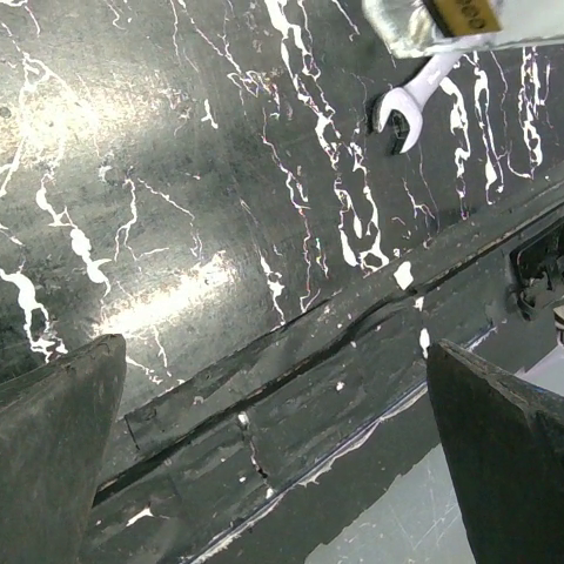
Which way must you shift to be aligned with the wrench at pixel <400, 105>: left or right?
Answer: right
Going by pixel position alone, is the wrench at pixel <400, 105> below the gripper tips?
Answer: no
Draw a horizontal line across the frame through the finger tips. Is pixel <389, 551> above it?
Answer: no
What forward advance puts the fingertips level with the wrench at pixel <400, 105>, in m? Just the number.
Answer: 0.248
